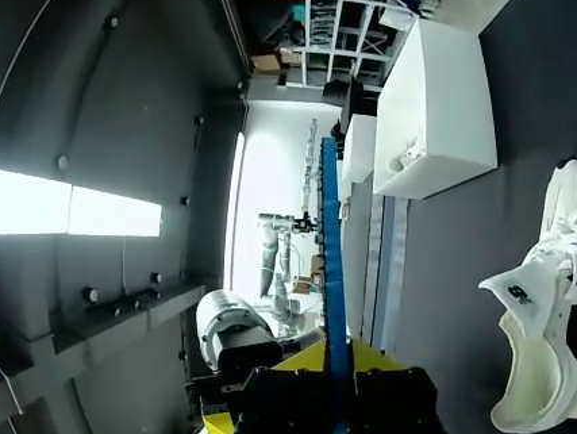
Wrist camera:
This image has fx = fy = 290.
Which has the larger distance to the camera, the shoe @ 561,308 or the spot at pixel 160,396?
The spot at pixel 160,396.
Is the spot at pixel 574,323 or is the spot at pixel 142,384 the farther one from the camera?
The spot at pixel 142,384.
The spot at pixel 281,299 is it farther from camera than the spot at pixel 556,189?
Yes.
